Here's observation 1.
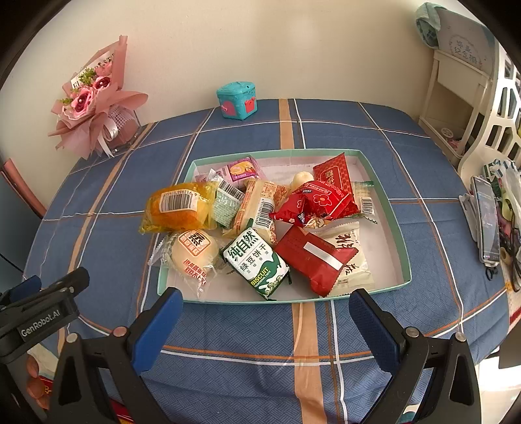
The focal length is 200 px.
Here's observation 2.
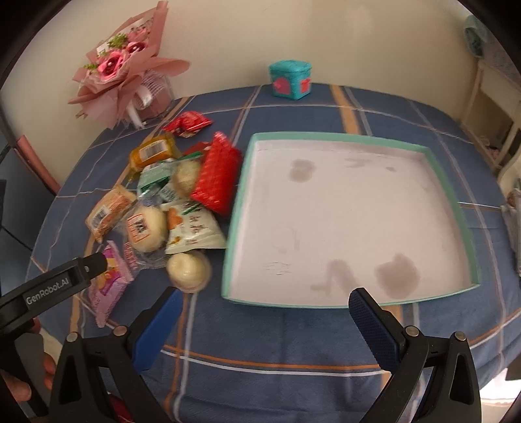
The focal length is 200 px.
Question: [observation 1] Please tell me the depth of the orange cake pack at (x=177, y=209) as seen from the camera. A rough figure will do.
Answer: About 20 centimeters.

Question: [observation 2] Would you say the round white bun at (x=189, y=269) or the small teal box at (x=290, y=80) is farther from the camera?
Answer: That would be the small teal box.

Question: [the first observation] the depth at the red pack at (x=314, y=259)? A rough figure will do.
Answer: It's 19 centimeters away.

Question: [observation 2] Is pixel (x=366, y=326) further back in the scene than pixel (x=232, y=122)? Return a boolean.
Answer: False

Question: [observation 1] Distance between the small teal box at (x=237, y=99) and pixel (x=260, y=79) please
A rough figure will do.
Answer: Straight line: 14 centimeters.

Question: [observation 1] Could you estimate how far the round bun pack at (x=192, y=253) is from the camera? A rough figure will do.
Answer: 20 centimeters, roughly.

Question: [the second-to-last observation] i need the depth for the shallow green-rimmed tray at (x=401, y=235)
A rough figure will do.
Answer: 21 centimeters.

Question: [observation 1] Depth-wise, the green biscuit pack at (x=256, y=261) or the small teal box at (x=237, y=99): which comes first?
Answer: The closer one is the green biscuit pack.

